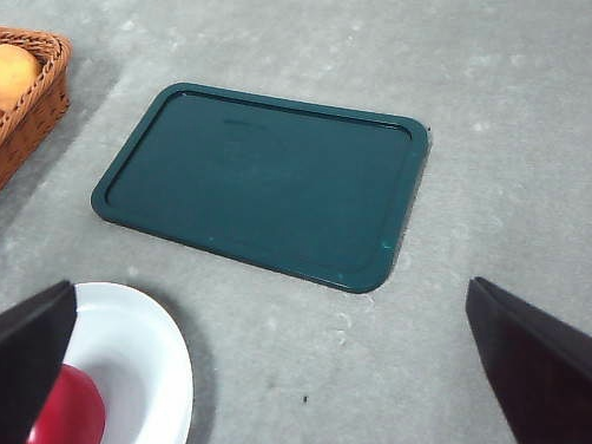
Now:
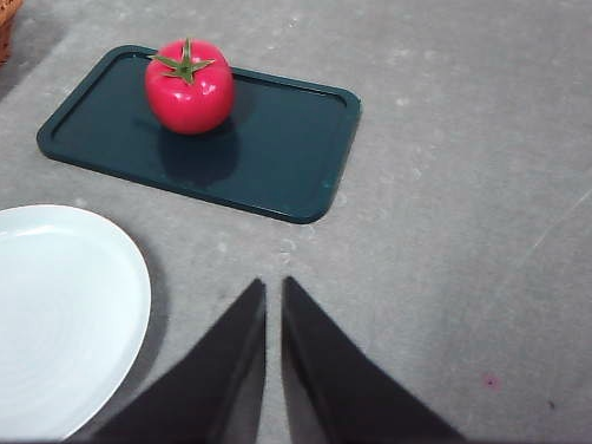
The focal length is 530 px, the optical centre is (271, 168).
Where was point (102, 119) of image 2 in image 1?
[152, 173]
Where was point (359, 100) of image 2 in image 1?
[426, 130]
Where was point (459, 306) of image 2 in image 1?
hidden
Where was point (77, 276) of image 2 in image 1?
[126, 360]
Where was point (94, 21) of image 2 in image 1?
[148, 56]
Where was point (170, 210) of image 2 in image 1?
[219, 278]
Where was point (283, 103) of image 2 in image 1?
[340, 140]
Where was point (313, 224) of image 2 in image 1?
[371, 294]
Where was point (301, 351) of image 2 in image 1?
on the gripper
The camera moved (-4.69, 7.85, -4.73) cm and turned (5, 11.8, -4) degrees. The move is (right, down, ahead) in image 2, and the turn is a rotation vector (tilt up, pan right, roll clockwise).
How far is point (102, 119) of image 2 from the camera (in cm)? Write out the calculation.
Match in image 1: (152, 173)
Lens distortion: small
With the camera's turn undone = (152, 173) rotated by (-5, -11.8, 4) degrees = (27, 209)
Shift in y = 209 - 119 = 90 px
Pixels from centre = 209 - 168 = 41 px
Depth = (focal length * move down - pixels from centre * move ahead) / shift = (530 * 7.85 - 41 * (-4.73)) / 90 = (4160.5 - (-193.93)) / 90 = 4354.43 / 90 = 48.4 cm
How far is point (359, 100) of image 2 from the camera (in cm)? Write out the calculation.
Match in image 1: (426, 130)
Lens distortion: small
With the camera's turn undone = (426, 130) rotated by (-5, -11.8, 4) degrees = (313, 184)
Shift in y = 184 - 100 = 84 px
Pixels from centre = 184 - 168 = 16 px
Depth = (focal length * move down - pixels from centre * move ahead) / shift = (530 * 7.85 - 16 * (-4.73)) / 84 = (4160.5 - (-75.68)) / 84 = 4236.18 / 84 = 50.4 cm
